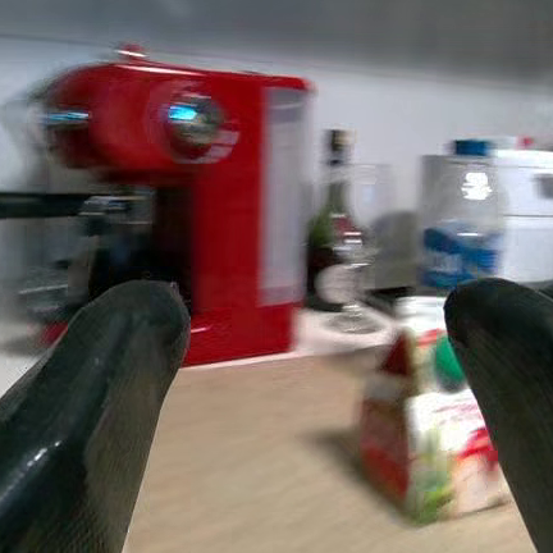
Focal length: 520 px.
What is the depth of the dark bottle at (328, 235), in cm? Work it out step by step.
True size ≈ 23.5 cm
Edge pixels: (326, 310), (333, 130)
Size in the image = √((333 - 326)² + (310 - 130)²) = 180 px
Depth = focal length · true size / size in the image = 520 · 23.5 / 180 = 67.9 cm
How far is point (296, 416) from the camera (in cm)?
39.7
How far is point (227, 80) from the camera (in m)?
0.462
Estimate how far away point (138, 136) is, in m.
0.436
